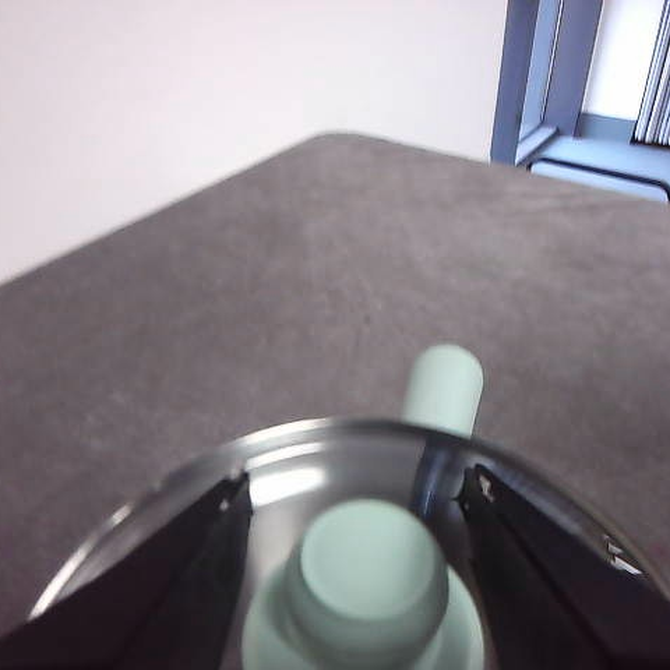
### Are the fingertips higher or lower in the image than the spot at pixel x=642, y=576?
higher

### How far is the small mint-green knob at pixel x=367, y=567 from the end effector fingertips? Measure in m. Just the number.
0.014

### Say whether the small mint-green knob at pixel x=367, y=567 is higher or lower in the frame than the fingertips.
lower

